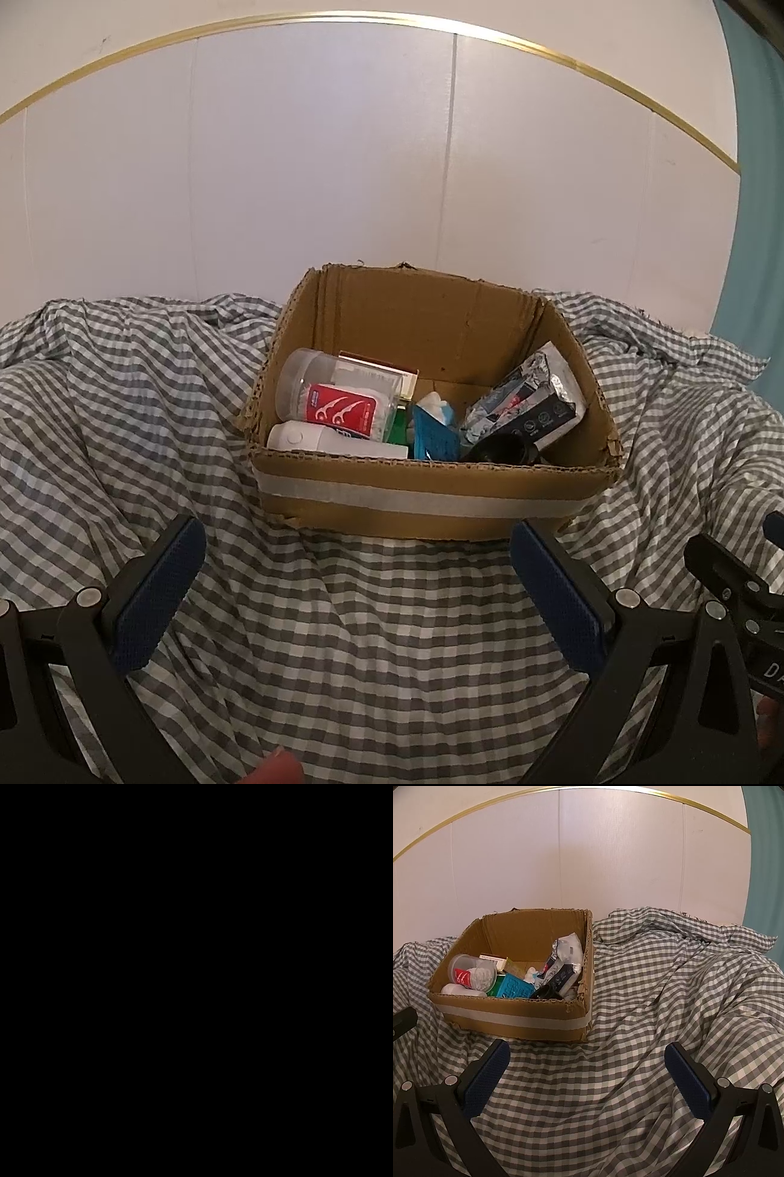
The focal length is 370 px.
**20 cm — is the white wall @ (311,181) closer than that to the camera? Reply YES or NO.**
NO

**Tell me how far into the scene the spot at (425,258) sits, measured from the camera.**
Roughly 53.1 cm

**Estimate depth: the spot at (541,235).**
Roughly 51.5 cm

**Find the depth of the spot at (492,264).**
Roughly 54.3 cm

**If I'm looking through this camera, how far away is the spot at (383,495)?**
Roughly 23.4 cm

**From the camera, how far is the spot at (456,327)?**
Roughly 40.7 cm

